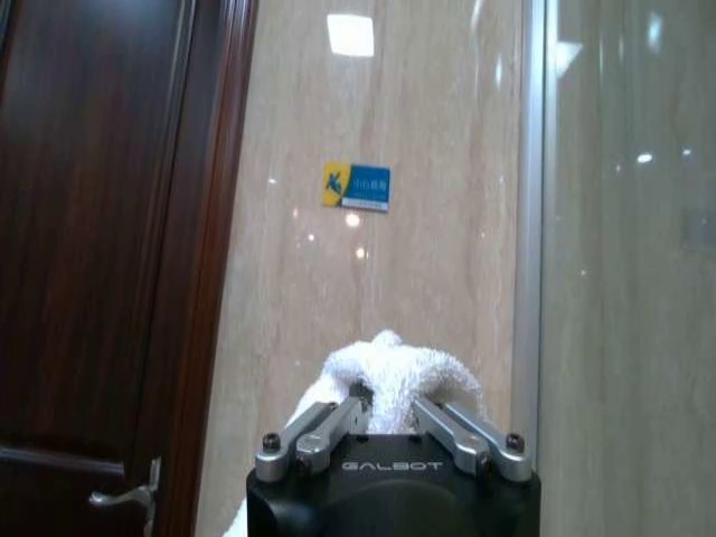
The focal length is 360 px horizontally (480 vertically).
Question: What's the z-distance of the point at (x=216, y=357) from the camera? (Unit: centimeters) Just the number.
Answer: 69

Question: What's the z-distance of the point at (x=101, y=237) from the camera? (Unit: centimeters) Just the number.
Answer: 81

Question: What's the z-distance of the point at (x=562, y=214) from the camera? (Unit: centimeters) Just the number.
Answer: 68

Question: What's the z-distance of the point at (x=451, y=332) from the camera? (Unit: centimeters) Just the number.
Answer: 65

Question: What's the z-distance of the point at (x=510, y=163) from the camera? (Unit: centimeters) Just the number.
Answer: 70

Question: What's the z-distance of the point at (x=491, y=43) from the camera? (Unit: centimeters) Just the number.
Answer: 74

